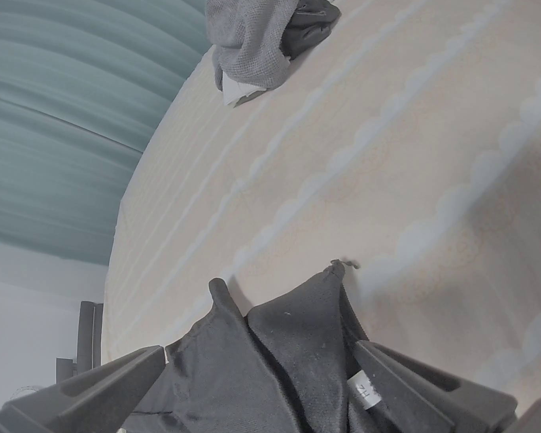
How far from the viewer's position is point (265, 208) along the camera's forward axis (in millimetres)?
182

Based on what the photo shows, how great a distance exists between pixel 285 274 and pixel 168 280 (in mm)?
221

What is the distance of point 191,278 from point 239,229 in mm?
97

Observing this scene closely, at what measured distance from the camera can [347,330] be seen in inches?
3.90

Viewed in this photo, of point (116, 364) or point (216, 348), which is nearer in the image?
point (116, 364)

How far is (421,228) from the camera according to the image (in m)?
0.097

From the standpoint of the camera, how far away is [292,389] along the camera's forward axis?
98mm

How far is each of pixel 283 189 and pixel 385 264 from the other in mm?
101

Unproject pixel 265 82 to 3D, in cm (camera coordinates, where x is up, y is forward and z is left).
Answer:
(16.4, 23.1, 0.4)

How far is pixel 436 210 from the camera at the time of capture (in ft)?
0.309

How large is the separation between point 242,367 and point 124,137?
1.676 m

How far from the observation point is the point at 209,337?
0.557ft

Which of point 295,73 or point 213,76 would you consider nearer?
point 295,73

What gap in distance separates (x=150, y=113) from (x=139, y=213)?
1.011 metres

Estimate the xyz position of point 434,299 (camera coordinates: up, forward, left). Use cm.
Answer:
(-3.8, 8.1, -8.2)

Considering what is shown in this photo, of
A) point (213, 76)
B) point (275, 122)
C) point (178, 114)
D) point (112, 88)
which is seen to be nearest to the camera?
point (275, 122)

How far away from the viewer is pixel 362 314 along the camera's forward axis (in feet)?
0.334

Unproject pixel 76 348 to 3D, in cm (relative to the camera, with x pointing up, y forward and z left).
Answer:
(-119.0, 116.8, 183.8)

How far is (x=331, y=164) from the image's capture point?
0.151 m

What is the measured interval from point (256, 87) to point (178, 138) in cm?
37.1

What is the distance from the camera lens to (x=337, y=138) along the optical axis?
0.154m

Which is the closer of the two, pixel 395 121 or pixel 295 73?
pixel 395 121

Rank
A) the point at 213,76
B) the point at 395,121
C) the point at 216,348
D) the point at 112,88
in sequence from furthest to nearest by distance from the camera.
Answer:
the point at 112,88
the point at 213,76
the point at 216,348
the point at 395,121
